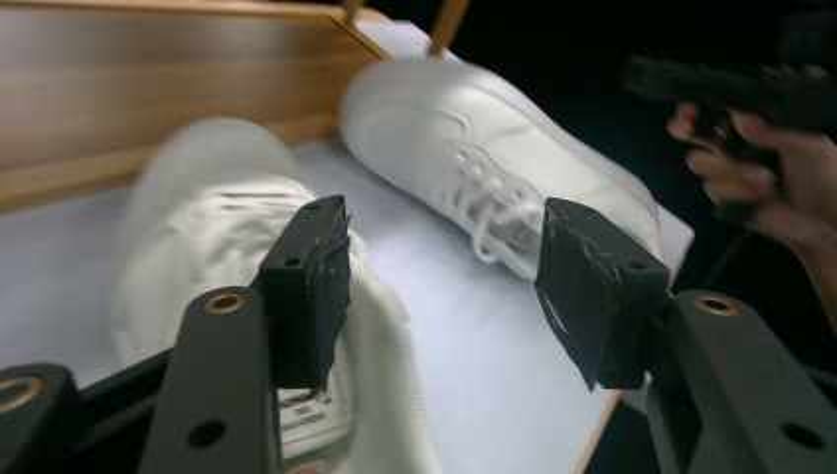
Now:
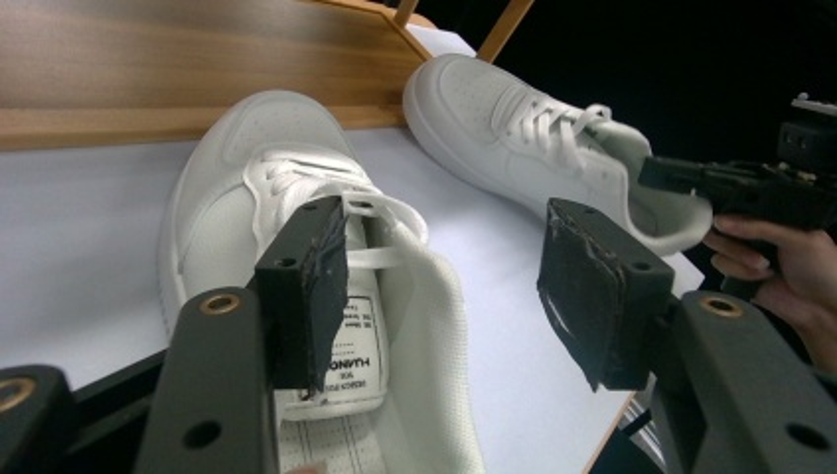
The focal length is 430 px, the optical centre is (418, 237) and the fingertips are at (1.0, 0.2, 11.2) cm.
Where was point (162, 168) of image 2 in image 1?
[102, 219]
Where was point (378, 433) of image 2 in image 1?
[351, 460]
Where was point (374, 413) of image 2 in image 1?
[344, 441]
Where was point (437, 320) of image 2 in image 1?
[381, 345]
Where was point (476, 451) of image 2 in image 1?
[440, 471]
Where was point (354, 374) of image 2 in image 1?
[311, 407]
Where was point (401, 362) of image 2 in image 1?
[363, 386]
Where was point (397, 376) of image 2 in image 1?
[361, 399]
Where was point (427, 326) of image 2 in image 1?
[375, 351]
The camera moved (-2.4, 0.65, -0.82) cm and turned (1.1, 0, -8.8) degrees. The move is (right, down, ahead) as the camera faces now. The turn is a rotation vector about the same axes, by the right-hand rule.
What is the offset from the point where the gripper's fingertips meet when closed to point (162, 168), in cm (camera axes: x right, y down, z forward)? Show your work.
In image 1: (102, 219)
Lens distortion: small
Corrected for the turn = (102, 219) rotated by (-1.1, 0, 8.8) degrees = (108, 179)
Shift in x = 108 - 162 = -54 px
Pixels from centre = 108 - 418 = -310 px
Depth = (focal length · move right - pixels from centre · move ahead) / shift = (430 · (-2.4) - (-310) · (-0.82)) / (-54) = (-1032 - 254.2) / (-54) = -1286.2 / (-54) = 23.8 cm
Right of the camera = (x - centre x) · depth / focal length = (162 - 418) · 23.8 / 430 = -14.2 cm
Down from the camera = (y - centre y) · depth / focal length = (168 - 237) · 23.8 / 430 = -3.8 cm
Offset = (right, down, depth) - fingertips = (-14.2, -3.8, 23.8) - (1.0, 0.2, 11.2) = (-15.2, -4.0, 12.6) cm
If I closed now, would that point be between the fingertips? no
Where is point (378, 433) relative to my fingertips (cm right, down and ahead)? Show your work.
In image 1: (351, 460)
Lens distortion: small
Corrected for the turn = (351, 460) rotated by (-1.1, 0, 8.8) degrees = (316, 457)
Shift in x = 316 - 378 = -62 px
Pixels from centre = 316 - 418 = -102 px
Depth = (focal length · move right - pixels from centre · move ahead) / shift = (430 · (-2.4) - (-102) · (-0.82)) / (-62) = (-1032 - 83.64) / (-62) = -1115.64 / (-62) = 18.0 cm
Right of the camera = (x - centre x) · depth / focal length = (378 - 418) · 18.0 / 430 = -1.7 cm
Down from the camera = (y - centre y) · depth / focal length = (433 - 237) · 18.0 / 430 = 8.2 cm
Offset = (right, down, depth) - fingertips = (-1.7, 8.2, 18.0) - (1.0, 0.2, 11.2) = (-2.7, 8.0, 6.8) cm
If I closed now, would that point be between the fingertips? no
